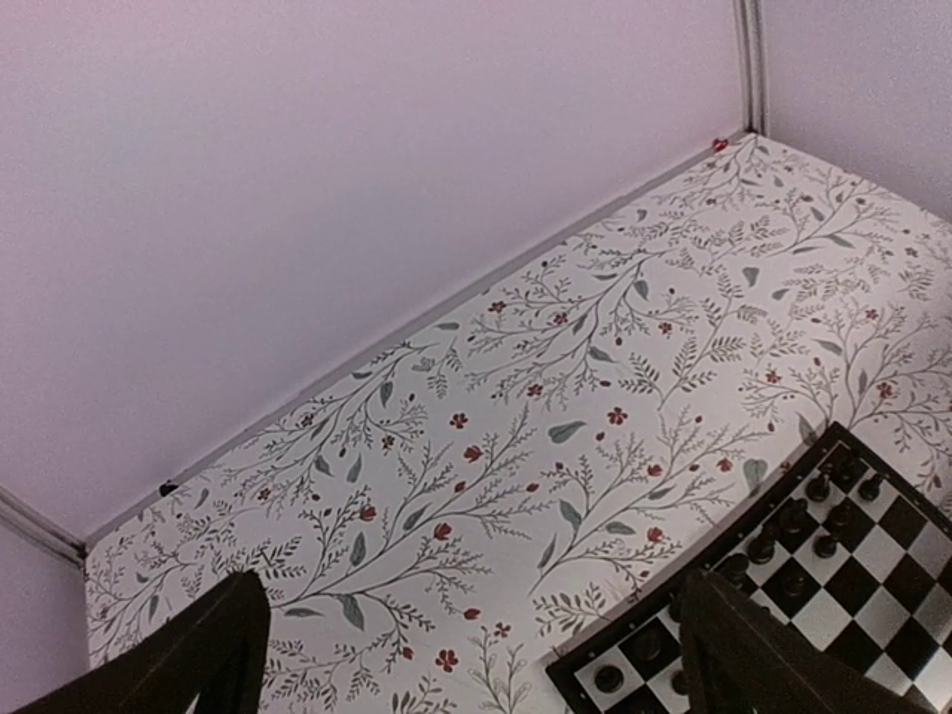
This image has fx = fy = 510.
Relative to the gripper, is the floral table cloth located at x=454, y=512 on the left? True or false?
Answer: true
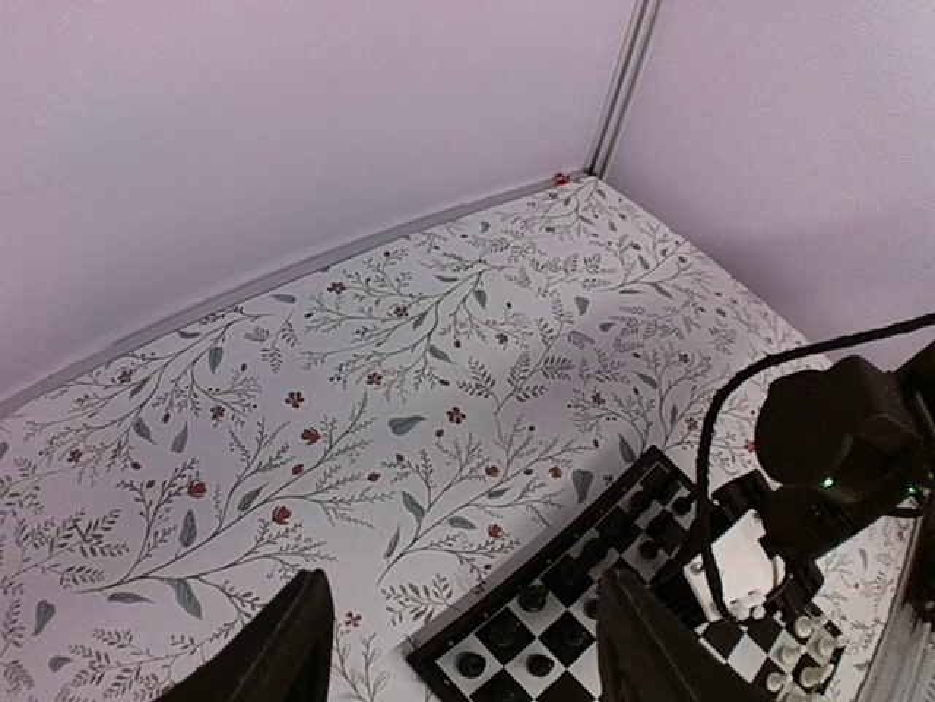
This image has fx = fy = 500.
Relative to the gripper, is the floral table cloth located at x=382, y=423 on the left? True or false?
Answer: true
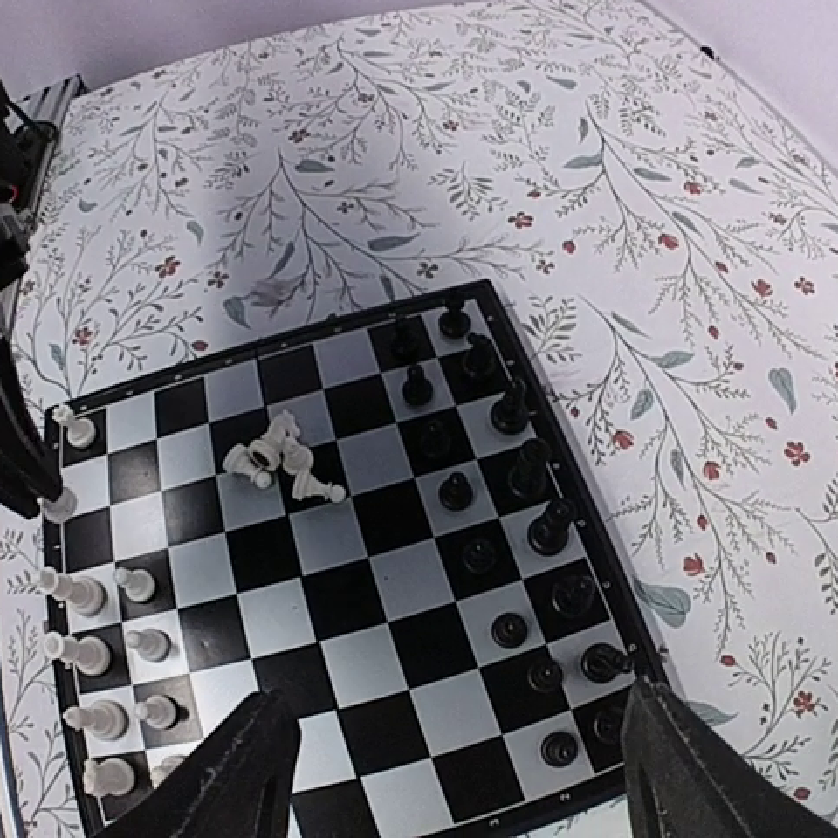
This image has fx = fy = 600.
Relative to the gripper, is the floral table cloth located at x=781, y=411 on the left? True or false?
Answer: false
